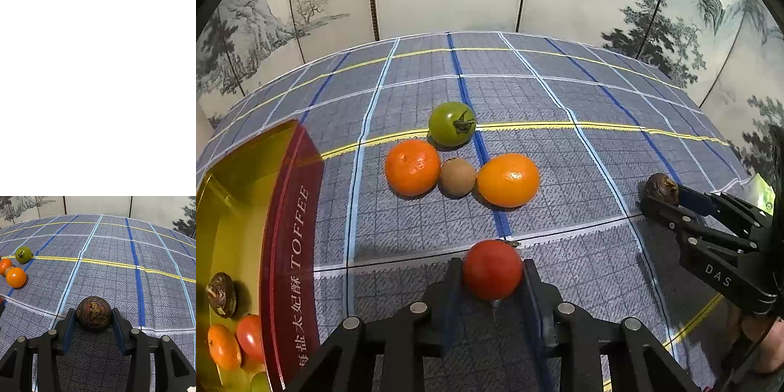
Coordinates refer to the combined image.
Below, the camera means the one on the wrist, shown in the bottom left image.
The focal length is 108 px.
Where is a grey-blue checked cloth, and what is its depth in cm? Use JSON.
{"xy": [128, 273], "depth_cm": 16.9}
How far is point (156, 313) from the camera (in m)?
0.12
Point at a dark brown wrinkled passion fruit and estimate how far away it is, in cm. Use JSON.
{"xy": [93, 313], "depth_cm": 10.2}
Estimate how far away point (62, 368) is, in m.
0.09
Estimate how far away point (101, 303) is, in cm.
10.8
